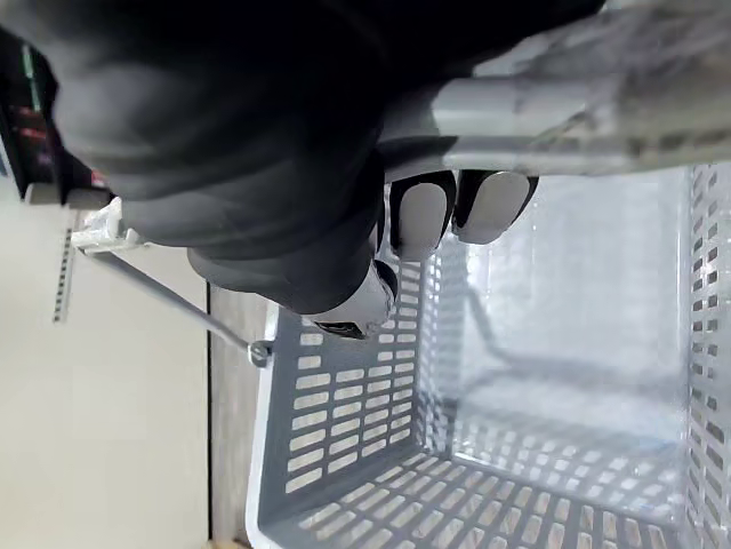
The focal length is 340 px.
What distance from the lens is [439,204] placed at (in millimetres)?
93

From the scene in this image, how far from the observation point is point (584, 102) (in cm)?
6.1

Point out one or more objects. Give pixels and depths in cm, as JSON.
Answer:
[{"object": "grey bar", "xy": [537, 121], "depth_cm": 6.5}]

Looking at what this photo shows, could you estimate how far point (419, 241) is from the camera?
10.8cm

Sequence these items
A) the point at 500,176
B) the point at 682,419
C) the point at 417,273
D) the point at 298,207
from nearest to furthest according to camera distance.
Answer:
the point at 298,207 → the point at 500,176 → the point at 682,419 → the point at 417,273

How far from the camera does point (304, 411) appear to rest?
25.9cm

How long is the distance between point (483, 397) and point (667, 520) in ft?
0.49

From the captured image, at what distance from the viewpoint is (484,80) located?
2.49 inches

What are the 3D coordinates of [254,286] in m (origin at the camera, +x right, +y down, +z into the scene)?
(-0.023, 0.000, 0.080)

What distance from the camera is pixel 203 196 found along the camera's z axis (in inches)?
2.14

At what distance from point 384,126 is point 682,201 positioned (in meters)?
0.29

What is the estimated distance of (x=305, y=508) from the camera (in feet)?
0.85

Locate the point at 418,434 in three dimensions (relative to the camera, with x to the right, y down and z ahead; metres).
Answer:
(0.066, 0.156, 0.372)

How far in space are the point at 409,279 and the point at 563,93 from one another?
0.29 meters

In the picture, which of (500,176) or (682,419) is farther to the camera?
(682,419)

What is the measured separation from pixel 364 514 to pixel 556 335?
21.5 cm

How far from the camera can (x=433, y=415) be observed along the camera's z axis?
367 millimetres

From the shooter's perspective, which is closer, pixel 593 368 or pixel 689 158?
pixel 689 158
